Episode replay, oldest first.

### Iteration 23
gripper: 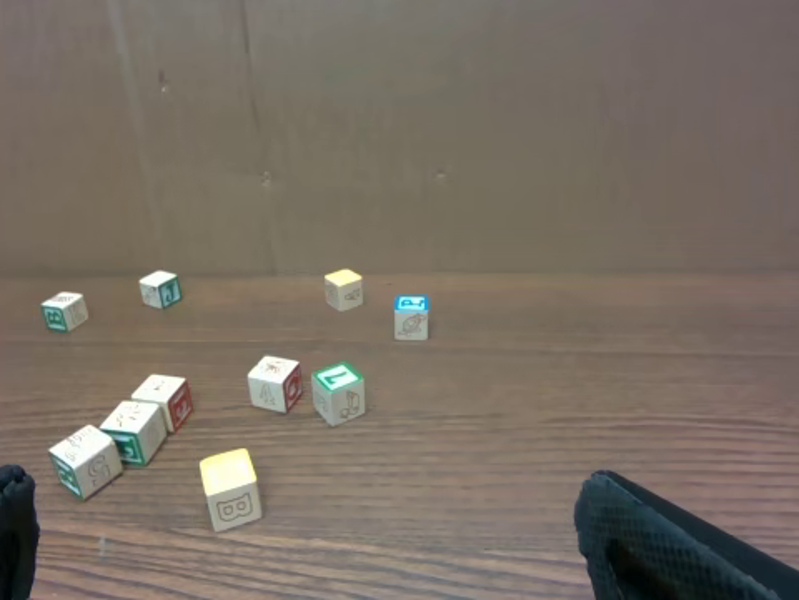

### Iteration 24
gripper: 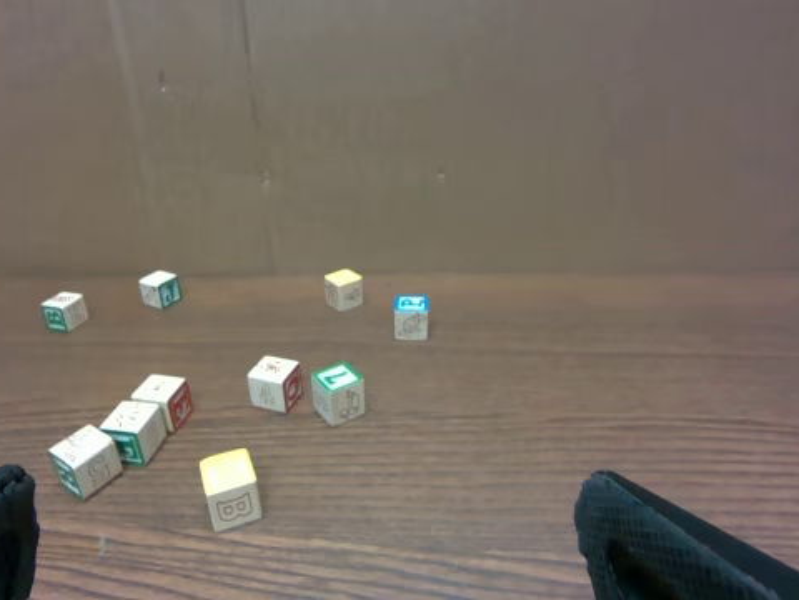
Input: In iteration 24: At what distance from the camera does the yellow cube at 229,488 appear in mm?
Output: 305 millimeters
